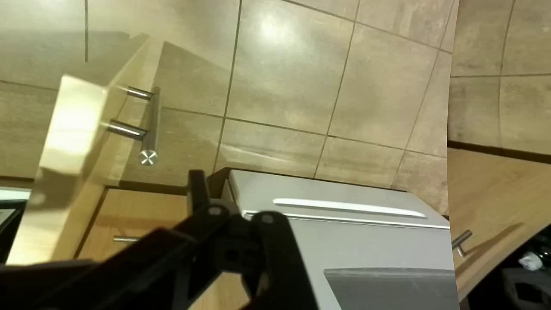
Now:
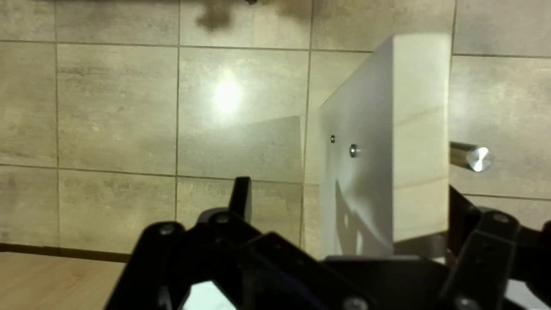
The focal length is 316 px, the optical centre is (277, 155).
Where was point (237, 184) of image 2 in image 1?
on the gripper
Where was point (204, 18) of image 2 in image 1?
out of view
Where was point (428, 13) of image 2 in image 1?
out of view
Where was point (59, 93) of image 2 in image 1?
out of view
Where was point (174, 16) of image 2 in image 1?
out of view
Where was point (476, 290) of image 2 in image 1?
on the gripper
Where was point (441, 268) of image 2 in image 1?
on the gripper
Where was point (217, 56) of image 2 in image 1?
out of view
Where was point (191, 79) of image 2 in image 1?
out of view
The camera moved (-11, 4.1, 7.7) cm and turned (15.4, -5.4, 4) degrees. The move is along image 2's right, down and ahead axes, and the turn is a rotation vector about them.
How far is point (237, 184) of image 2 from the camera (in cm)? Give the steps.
Same point in image 1: it moves with the camera, so can't triangulate
Depth ≈ 14.4 cm
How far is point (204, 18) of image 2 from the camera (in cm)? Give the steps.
Same point in image 1: out of view, so can't triangulate
Depth ≈ 83.9 cm
